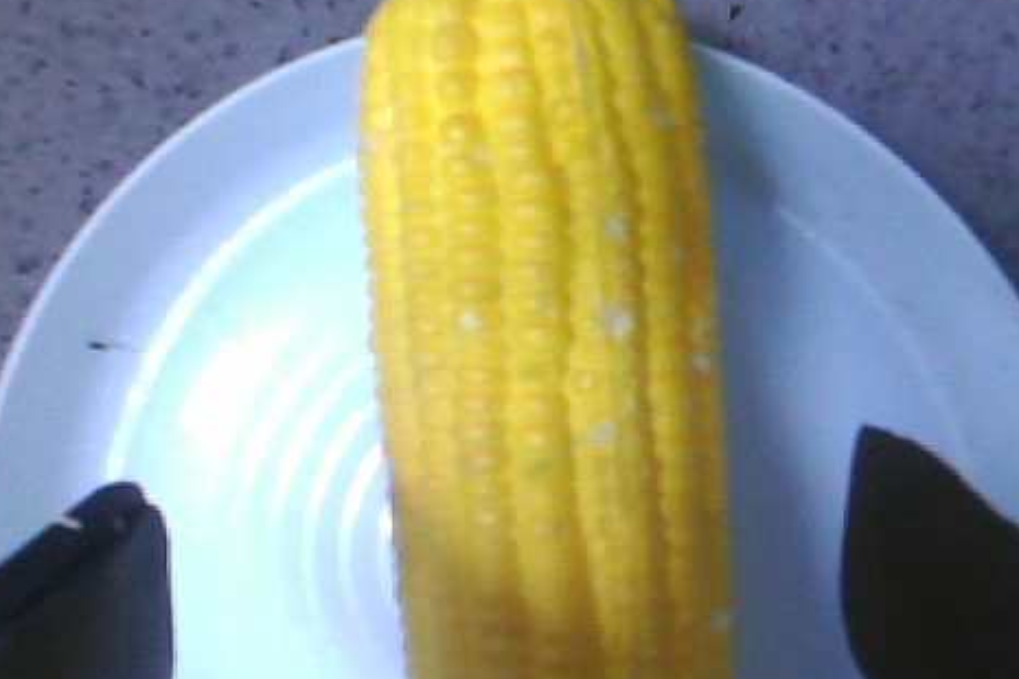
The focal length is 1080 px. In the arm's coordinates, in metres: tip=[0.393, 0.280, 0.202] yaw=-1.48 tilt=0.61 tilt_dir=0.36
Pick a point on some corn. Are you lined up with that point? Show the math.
Corn: at (544, 373)
Where the gripper would land, going straight down: (555, 544)
Offset right in the image ≈ 0.000 m
Offset up in the image ≈ 0.021 m
Image right, in the arm's axes = (cos(yaw), sin(yaw)) = (cos(-1.48), sin(-1.48)) = (0.091, -0.996)
Image up, in the arm's axes = (-sin(yaw), cos(yaw)) = (0.996, 0.091)
Move = offset right × image right + offset up × image up = 0.000 × (0.091, -0.996) + 0.021 × (0.996, 0.091) = (0.021, 0.002) m
Target = tip + move = (0.393, 0.280) + (0.021, 0.002) = (0.414, 0.282) m
Length of the move = √(0.021² + 0.002²) = 0.021 m
Lined up (within 0.02 m)? 0.021 ≥ 0.02, so no
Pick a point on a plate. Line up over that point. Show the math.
Plate: at (193, 373)
Where the gripper would land, going straight down: (555, 544)
Offset right in the image ≈ -0.075 m
Offset up in the image ≈ 0.031 m
Image right, in the arm's axes = (cos(yaw), sin(yaw)) = (cos(-1.48), sin(-1.48)) = (0.091, -0.996)
Image up, in the arm's axes = (-sin(yaw), cos(yaw)) = (0.996, 0.091)
Move = offset right × image right + offset up × image up = -0.075 × (0.091, -0.996) + 0.031 × (0.996, 0.091) = (0.024, 0.078) m
Target = tip + move = (0.393, 0.280) + (0.024, 0.078) = (0.417, 0.358) m
Length of the move = √(0.024² + 0.078²) = 0.082 m
Lined up before the move (within 0.02 m)? 0.082 ≥ 0.02, so no
